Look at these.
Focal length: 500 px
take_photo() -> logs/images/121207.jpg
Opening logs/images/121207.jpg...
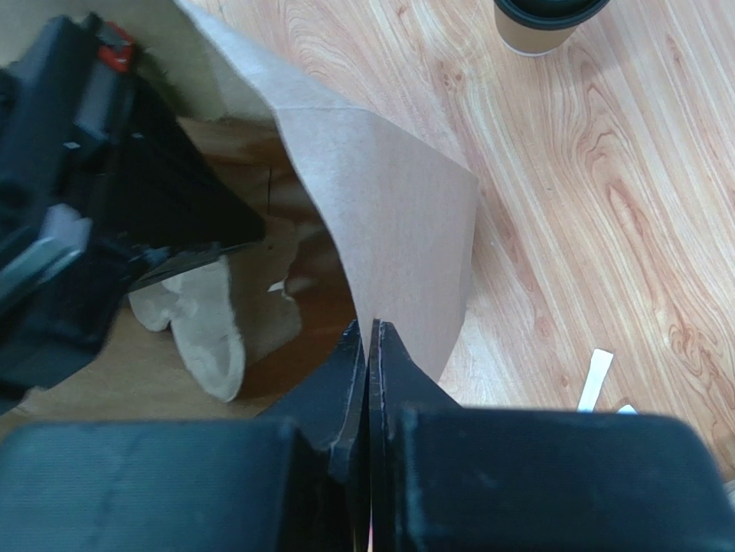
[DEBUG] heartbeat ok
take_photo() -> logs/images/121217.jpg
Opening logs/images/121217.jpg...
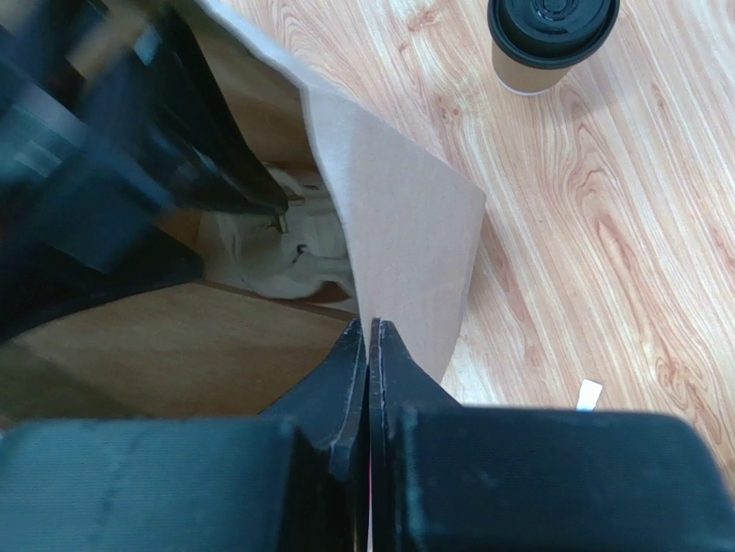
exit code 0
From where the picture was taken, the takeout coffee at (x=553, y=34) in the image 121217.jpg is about 33.4 cm away.
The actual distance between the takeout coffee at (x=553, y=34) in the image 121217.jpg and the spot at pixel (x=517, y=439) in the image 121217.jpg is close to 36.7 cm.
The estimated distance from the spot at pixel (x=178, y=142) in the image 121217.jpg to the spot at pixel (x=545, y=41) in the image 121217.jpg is 28.8 cm.
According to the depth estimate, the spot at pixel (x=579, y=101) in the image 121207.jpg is 41.0 cm from the camera.
